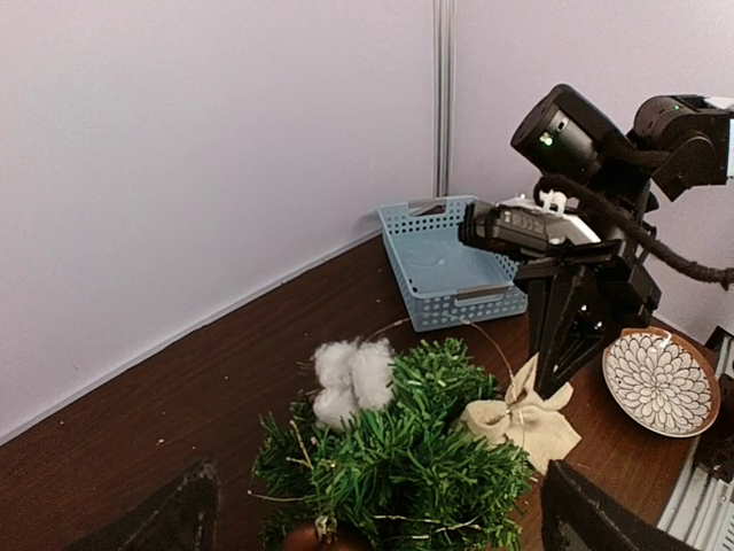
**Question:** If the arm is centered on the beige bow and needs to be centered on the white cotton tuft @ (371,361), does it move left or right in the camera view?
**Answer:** left

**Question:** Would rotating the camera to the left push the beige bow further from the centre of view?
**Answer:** yes

